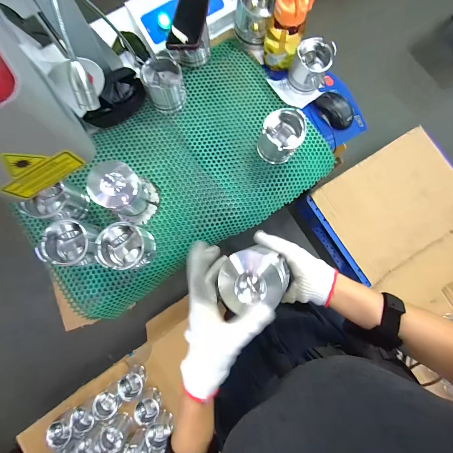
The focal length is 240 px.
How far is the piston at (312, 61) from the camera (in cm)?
60.2
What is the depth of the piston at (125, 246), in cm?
49.2
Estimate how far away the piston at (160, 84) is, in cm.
56.4
